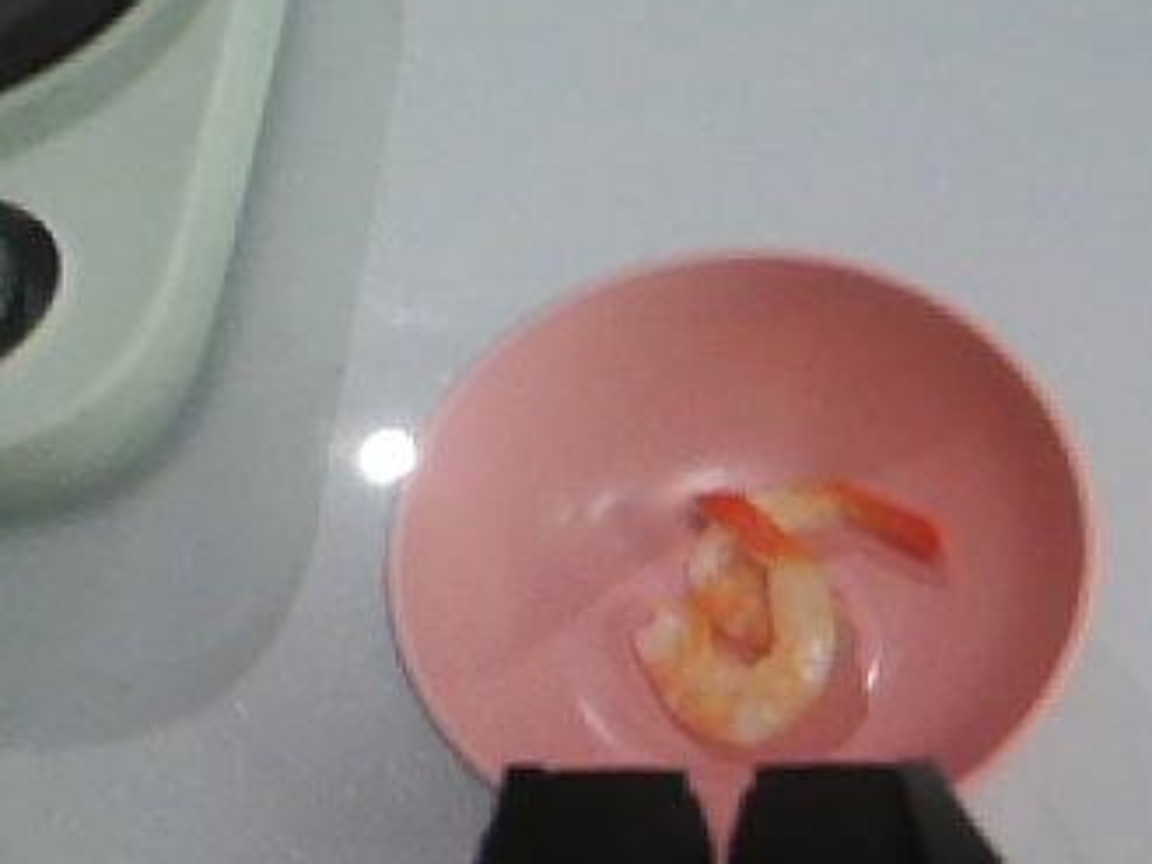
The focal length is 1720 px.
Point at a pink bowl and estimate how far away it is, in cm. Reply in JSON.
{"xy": [751, 369], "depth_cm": 37.5}
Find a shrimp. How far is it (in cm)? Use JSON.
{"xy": [737, 690], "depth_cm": 35.7}
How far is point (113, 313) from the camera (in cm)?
36.7
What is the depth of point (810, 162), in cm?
45.3
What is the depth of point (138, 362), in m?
0.36
